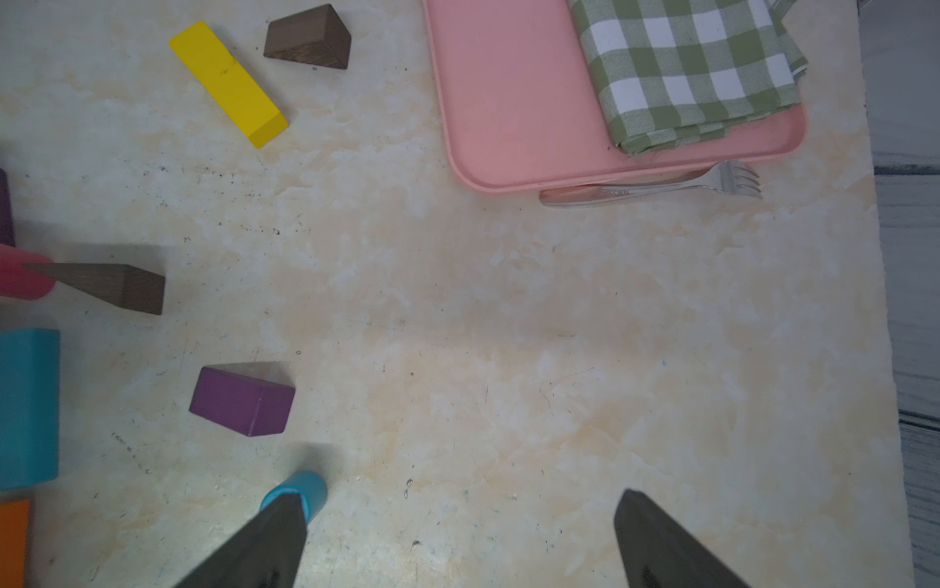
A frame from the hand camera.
Question: If you removed whichever of the blue cylinder near (x=295, y=482) or the fork near (x=732, y=178) is further left in the image, which would remain?
Answer: The fork

Question: If the picture were gradually cropped from its left side, which of the fork near (x=732, y=178) or the blue cylinder near (x=295, y=482) would survive longer?
Answer: The fork

Question: Which of the blue cylinder near (x=295, y=482) or the fork near (x=732, y=178) leaves more empty space between itself and the top of the image?
Answer: The blue cylinder

Question: Sorting the blue cylinder near (x=295, y=482) and the fork near (x=732, y=178) by pixel row counted from the top, smallest first, which ends up first in the list: the blue cylinder near (x=295, y=482) or the fork near (x=732, y=178)?
Answer: The fork

